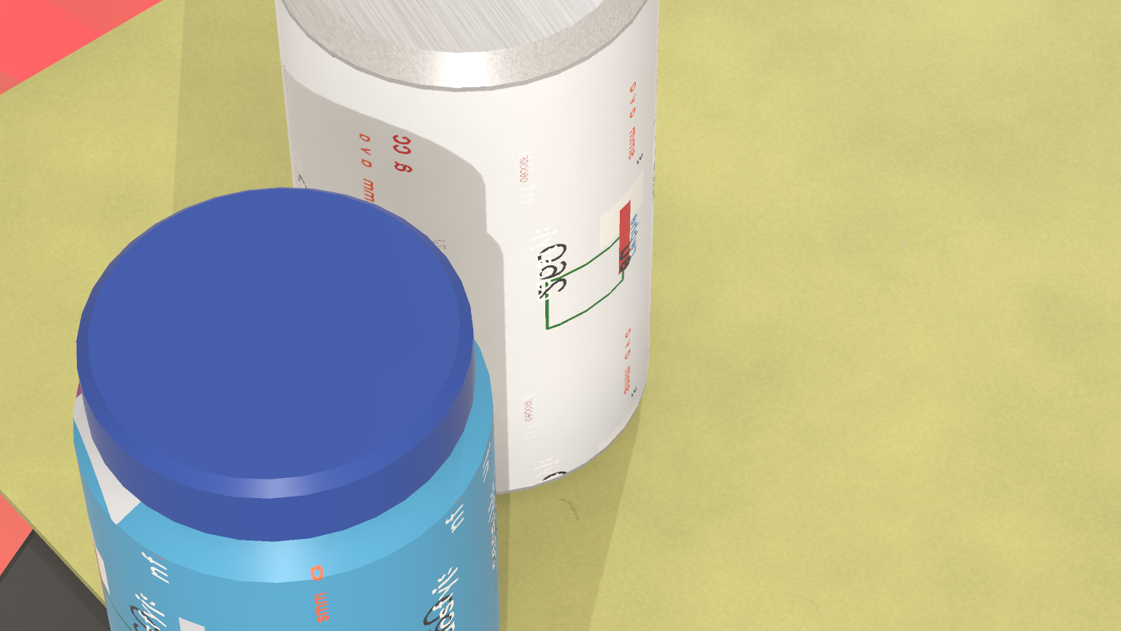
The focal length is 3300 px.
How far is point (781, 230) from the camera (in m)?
0.67
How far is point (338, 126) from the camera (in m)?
0.56
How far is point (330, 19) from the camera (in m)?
0.55
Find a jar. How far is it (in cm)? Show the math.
Position in the image: (287, 424)
Edges: (74, 409), (492, 409)
Apparent size = 492 - 74 = 418 px
True size: about 6.5 cm
Depth = focal length * true size / apparent size = 3300 * 6.5 / 418 = 51.3 cm
